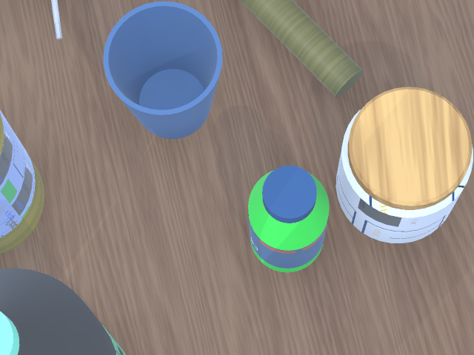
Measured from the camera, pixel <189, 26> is 89.8 cm away.
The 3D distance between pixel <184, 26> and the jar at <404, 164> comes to 16.2 cm.
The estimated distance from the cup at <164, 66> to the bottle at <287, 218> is 18.7 cm.
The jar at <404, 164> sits 84.5 cm from the camera.
